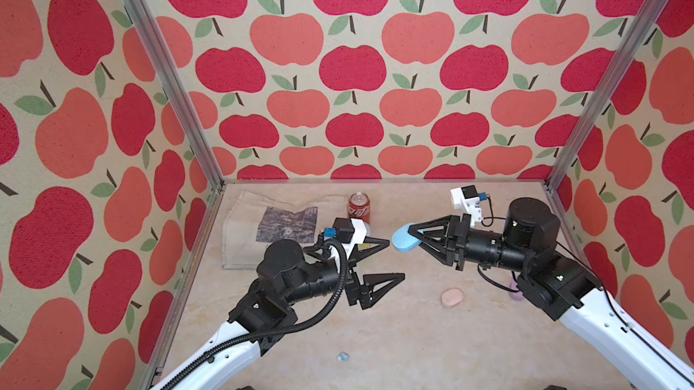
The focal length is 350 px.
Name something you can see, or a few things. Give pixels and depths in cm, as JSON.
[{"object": "pink earbud charging case", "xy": [450, 298], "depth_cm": 92.8}]
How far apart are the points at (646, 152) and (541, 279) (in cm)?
59.6
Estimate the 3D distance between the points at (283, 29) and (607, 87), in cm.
89.5
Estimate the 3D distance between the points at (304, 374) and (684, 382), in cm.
69.1
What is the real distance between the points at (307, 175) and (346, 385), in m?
0.733
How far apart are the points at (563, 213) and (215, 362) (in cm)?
116.4
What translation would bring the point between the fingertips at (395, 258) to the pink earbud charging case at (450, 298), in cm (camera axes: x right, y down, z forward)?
17.1, 14.3, 30.3
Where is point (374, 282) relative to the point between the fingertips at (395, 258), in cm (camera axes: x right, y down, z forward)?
-3.8, 2.9, -6.8
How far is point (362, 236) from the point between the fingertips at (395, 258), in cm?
10.8
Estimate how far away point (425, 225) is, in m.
0.616
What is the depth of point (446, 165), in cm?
123.9
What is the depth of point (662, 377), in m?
0.416
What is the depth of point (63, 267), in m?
0.643
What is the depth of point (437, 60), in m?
0.973
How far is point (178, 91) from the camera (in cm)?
99.6
